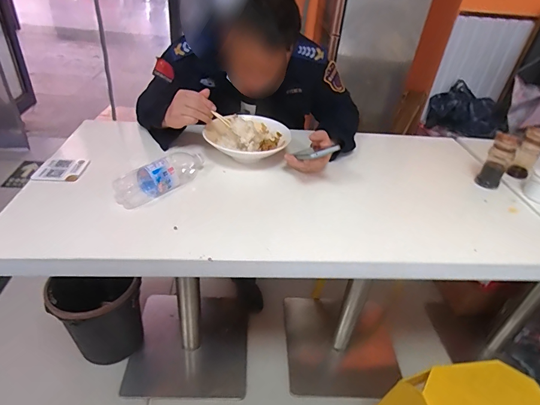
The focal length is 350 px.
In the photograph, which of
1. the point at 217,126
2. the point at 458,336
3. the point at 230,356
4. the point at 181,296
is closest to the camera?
the point at 217,126

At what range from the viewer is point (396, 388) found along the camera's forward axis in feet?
2.883

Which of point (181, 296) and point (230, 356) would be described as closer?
point (181, 296)

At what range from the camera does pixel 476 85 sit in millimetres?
1863

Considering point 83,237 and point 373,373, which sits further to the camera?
point 373,373

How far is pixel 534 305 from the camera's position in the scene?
48.09 inches

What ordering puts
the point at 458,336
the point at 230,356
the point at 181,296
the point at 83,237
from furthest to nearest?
the point at 458,336 > the point at 230,356 > the point at 181,296 > the point at 83,237

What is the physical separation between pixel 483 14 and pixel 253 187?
1566mm

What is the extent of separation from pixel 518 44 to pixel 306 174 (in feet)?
5.253

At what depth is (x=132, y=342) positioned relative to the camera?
49.75 inches

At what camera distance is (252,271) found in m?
0.680

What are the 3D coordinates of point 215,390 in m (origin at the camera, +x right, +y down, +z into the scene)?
(-0.184, 0.632, 1.193)

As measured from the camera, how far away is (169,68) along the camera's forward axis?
3.670 ft

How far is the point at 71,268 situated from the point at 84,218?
0.233 m

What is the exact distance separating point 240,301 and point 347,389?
2.255ft

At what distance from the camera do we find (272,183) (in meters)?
0.902

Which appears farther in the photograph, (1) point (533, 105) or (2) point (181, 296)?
(1) point (533, 105)

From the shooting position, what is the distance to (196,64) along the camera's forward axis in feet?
3.516

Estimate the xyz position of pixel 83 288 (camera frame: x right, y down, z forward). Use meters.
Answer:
(-0.593, 0.273, 1.126)

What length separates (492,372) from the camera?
2.622ft

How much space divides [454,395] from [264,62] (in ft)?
2.981

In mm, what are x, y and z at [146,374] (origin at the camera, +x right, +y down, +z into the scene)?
(-420, 583, 1204)

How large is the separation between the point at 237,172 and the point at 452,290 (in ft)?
3.647
